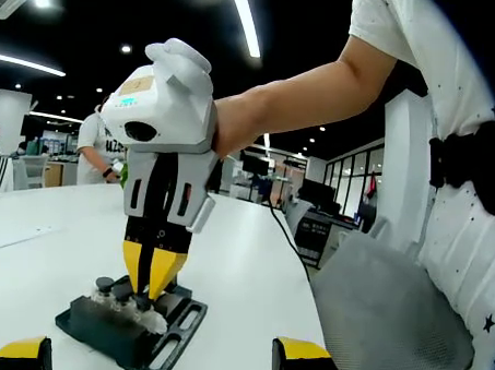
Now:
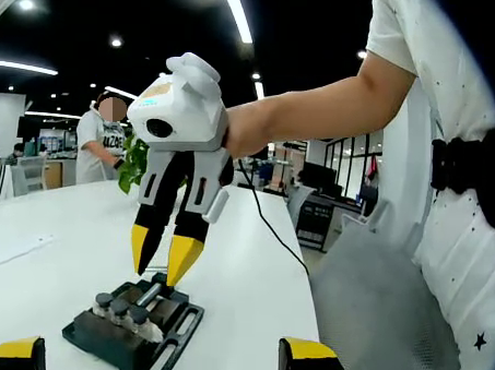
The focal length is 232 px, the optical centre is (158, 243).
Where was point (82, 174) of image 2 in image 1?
[83, 176]
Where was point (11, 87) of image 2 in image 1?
[18, 85]
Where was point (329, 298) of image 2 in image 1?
[331, 302]
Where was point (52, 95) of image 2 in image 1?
[58, 97]
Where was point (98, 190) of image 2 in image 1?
[99, 190]
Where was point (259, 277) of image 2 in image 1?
[260, 281]
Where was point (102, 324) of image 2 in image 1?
[101, 310]
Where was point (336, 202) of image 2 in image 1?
[333, 220]
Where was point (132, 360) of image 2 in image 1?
[132, 352]
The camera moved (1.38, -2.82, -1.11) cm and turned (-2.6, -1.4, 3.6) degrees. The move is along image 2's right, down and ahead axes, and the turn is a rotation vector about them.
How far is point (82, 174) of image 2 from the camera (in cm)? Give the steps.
Match in image 1: (83, 176)
Lens distortion: too large to triangulate
Estimated depth ≈ 167.0 cm
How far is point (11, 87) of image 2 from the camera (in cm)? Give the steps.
Match in image 1: (18, 85)
Lens distortion: too large to triangulate
Estimated depth ≈ 341.8 cm
